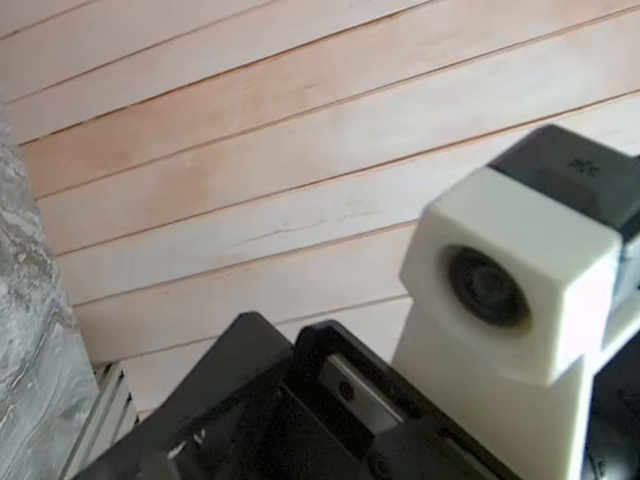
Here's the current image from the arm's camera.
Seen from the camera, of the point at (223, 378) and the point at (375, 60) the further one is the point at (375, 60).
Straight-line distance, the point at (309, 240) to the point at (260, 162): 99 mm.
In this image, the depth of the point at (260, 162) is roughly 695 mm.
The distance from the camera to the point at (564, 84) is 693 mm.
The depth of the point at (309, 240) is 729 mm.
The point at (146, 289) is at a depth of 734 mm.
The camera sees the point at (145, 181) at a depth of 692 mm.
